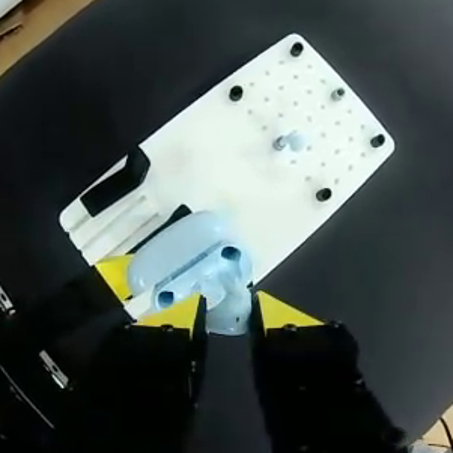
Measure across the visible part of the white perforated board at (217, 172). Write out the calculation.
Actual size ≈ 15.8 cm
Opposite edges: (173, 119), (287, 255)
Size in the image = sqrt((287 - 173)^2 + (255 - 119)^2) = 177 px
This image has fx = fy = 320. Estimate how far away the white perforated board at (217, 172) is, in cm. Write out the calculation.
Distance = focal length * actual size / size in the image = 320 * 15.8 / 177 = 28.6 cm
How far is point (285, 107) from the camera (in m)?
0.292
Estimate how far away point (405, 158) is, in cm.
30.3
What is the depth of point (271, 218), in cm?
27.5
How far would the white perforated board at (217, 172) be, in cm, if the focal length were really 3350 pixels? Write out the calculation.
Distance = focal length * actual size / size in the image = 3350 * 15.8 / 177 = 299.0 cm
